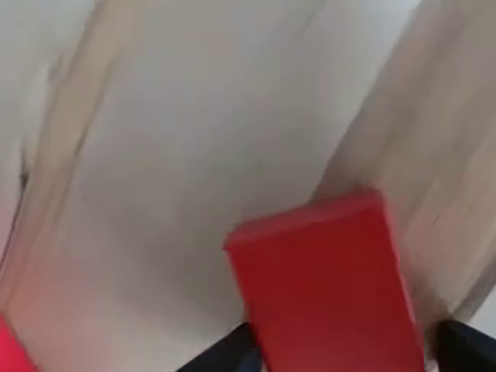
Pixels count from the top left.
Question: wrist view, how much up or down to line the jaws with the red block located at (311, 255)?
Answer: Around 1.0 inches up, I think.

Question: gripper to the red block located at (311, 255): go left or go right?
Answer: From what I can see, left.

